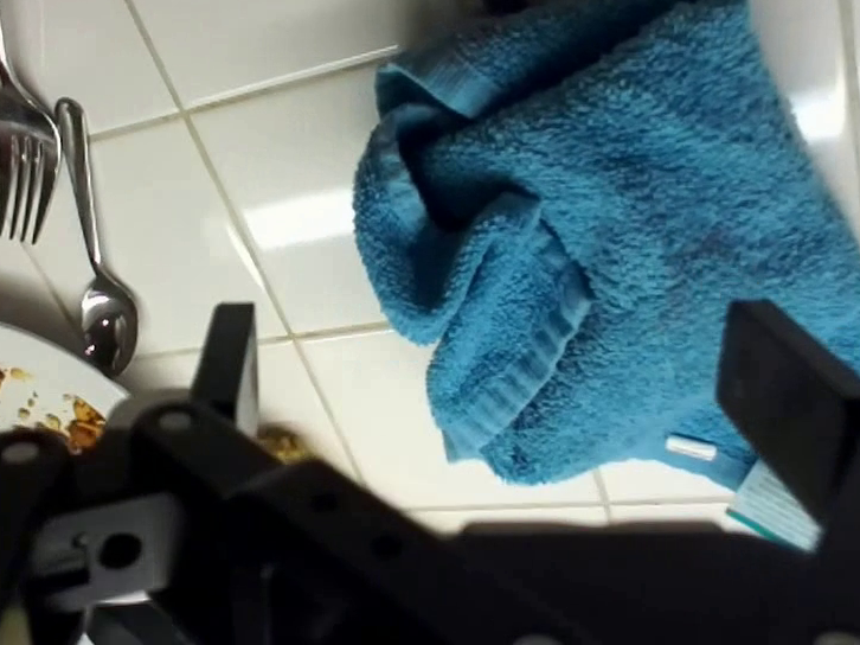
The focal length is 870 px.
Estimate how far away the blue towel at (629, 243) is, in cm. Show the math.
Actual size ~ 13.1 cm
Opposite edges: (414, 340), (809, 163)
Size in pixels = sqrt((809 - 414)**2 + (340 - 163)**2) = 433 px
Depth = focal length * actual size / size in pixels = 870 * 13.1 / 433 = 26.3 cm
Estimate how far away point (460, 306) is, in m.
0.276
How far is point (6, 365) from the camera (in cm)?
43.2
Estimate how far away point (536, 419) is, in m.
0.305
